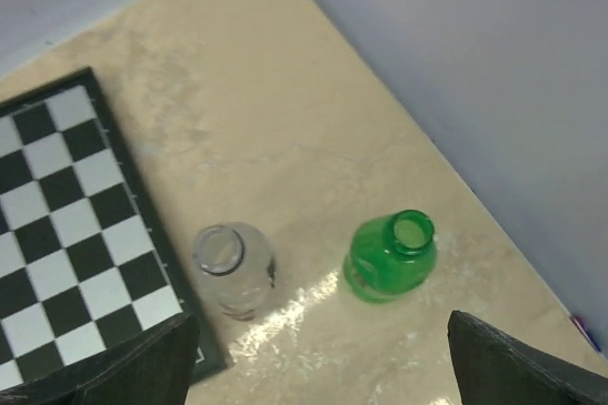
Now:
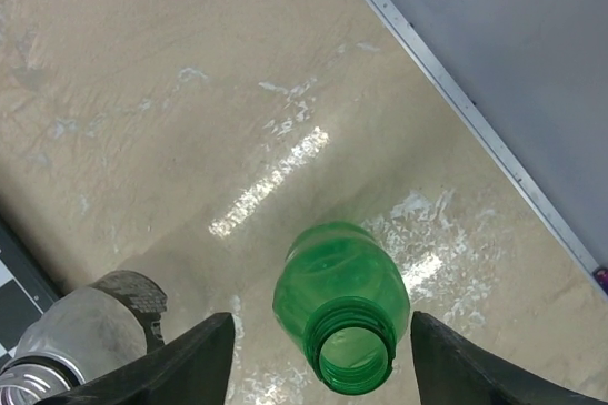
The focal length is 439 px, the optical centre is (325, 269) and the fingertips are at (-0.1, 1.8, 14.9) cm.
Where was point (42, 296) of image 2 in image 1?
[169, 265]
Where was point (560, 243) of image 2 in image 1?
[538, 276]
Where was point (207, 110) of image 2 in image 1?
[302, 165]
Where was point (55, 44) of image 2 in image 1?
[216, 119]
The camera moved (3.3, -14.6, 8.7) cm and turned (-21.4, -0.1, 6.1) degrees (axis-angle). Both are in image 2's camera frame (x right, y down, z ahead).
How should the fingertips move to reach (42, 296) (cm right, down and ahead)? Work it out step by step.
Same point in image 1: (169, 265)
Lens distortion: small
Corrected for the turn = (169, 265) rotated by (21.4, 0.1, -6.1) degrees = (150, 111)
Shift in y = 111 - 296 = -185 px
Pixels from centre = 111 - 269 = -158 px
Depth = (focal length * move down - pixels from centre * move ahead) / shift = (439 * (-14.6) - (-158) * 8.7) / (-185) = (-6409.4 - (-1374.6)) / (-185) = -5034.8 / (-185) = 27.2 cm
Right of the camera ≈ -17.8 cm
Down from the camera ≈ 1.7 cm
From the fingertips = (right, down, depth) - fingertips = (-17.8, 1.7, 27.2) - (-0.1, 1.8, 14.9) = (-17.7, -0.1, 12.3) cm
Between the fingers? no
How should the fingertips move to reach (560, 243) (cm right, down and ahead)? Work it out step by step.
Same point in image 1: (538, 276)
Lens distortion: small
Corrected for the turn = (538, 276) rotated by (21.4, 0.1, -6.1) degrees = (546, 80)
Shift in y = 80 - 243 = -163 px
Pixels from centre = 80 - 269 = -189 px
Depth = (focal length * move down - pixels from centre * move ahead) / shift = (439 * (-14.6) - (-189) * 8.7) / (-163) = (-6409.4 - (-1644.3)) / (-163) = -4765.1 / (-163) = 29.2 cm
Right of the camera ≈ 15.8 cm
Down from the camera ≈ -1.8 cm
From the fingertips = (right, down, depth) - fingertips = (15.8, -1.8, 29.2) - (-0.1, 1.8, 14.9) = (15.9, -3.6, 14.3) cm
Between the fingers? no
